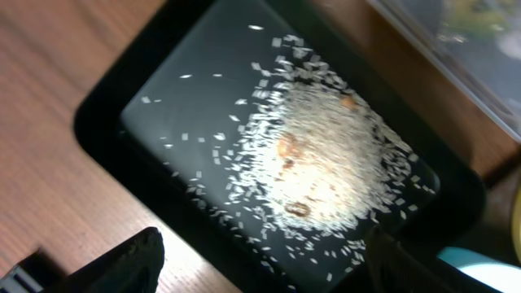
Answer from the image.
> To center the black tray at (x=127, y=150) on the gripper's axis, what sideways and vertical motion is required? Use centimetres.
left: 11.7 cm and down: 3.2 cm
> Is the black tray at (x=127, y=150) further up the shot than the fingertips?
yes
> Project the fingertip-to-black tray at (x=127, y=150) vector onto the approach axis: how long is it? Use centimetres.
13.3 cm
